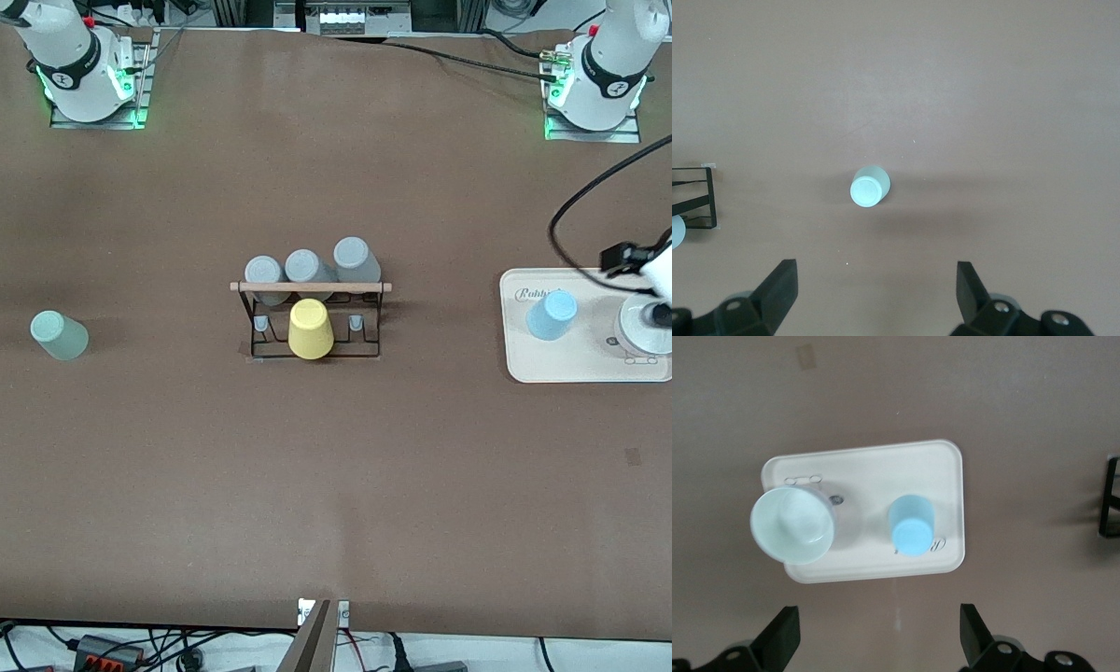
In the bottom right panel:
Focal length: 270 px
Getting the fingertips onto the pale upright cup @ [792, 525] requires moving 15.9 centimeters left, 1.0 centimeters up and 26.8 centimeters forward.
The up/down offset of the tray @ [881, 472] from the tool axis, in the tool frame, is 9.2 centimeters up.
